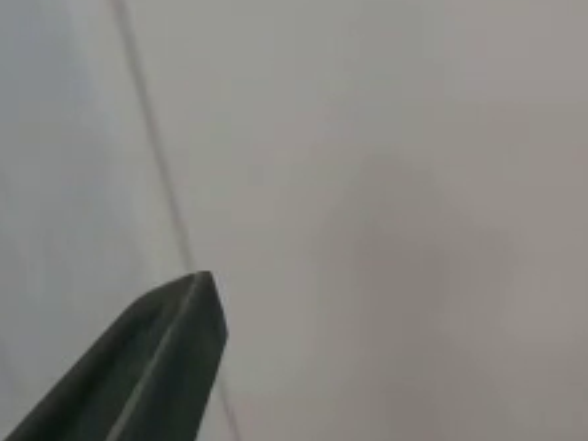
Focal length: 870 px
Identify whichever of point [301, 357] and point [35, 118] lies farther from the camera. point [301, 357]
How much extra distance from the camera does point [403, 378] have compared with point [405, 54]? Round it. 0.15 m
what is distance of point [352, 248] to the camera
Round it. 0.72 m
